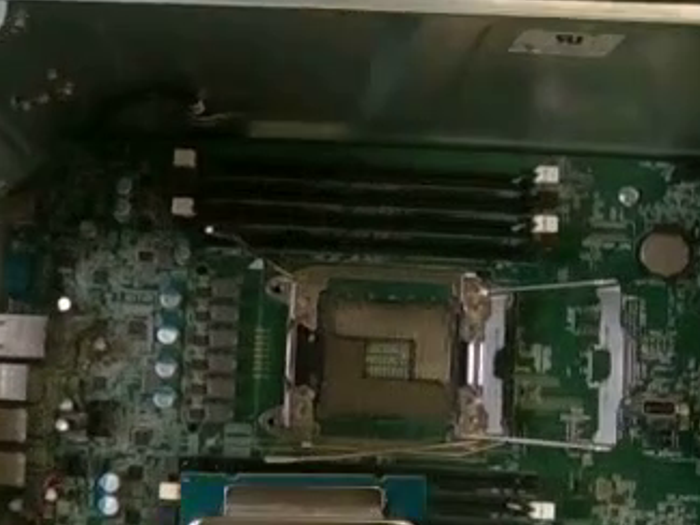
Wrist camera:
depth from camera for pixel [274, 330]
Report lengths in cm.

35.8 centimetres from the camera.

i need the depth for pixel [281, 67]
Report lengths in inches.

I'd say 11.1 inches.

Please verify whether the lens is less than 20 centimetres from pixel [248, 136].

no

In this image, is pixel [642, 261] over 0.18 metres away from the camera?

yes

